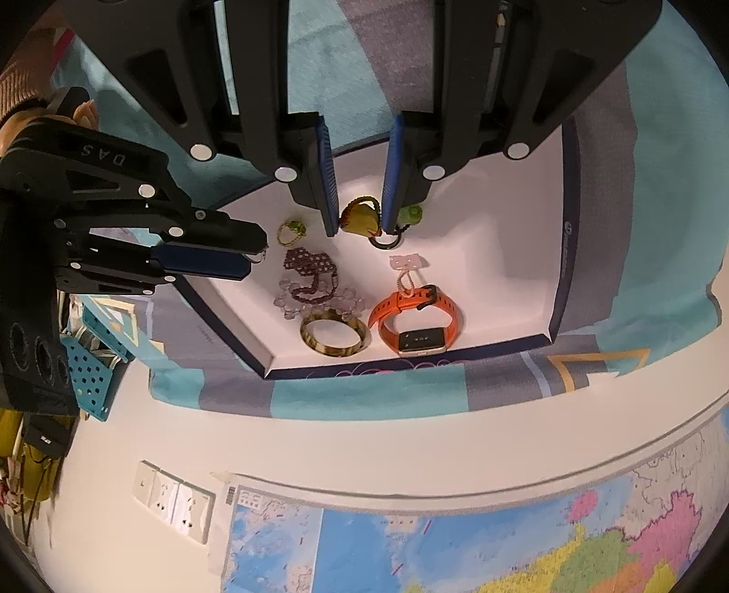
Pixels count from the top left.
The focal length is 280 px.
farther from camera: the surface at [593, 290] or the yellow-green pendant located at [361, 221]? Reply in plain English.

As for the surface at [593, 290] and the yellow-green pendant located at [361, 221], the farther away is the surface at [593, 290].

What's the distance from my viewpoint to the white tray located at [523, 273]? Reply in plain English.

The camera sees the white tray located at [523, 273] at a depth of 189mm.

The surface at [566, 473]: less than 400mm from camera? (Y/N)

Y.

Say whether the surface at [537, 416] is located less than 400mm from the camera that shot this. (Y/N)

Y.

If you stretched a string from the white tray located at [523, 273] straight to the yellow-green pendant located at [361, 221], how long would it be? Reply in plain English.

Straight-line distance, the white tray located at [523, 273] to the yellow-green pendant located at [361, 221]: 142mm.

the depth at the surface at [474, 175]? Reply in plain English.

In camera coordinates, the surface at [474, 175] has a depth of 147mm.

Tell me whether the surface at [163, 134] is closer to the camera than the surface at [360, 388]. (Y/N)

Y.

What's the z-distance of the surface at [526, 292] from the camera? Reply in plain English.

The distance between the camera and the surface at [526, 292] comes out to 202mm.

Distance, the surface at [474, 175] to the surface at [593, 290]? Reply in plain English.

The surface at [593, 290] lies at a distance from the surface at [474, 175] of about 161mm.

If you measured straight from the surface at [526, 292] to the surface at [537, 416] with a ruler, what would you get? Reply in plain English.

The estimated distance from the surface at [537, 416] to the surface at [526, 292] is 146mm.

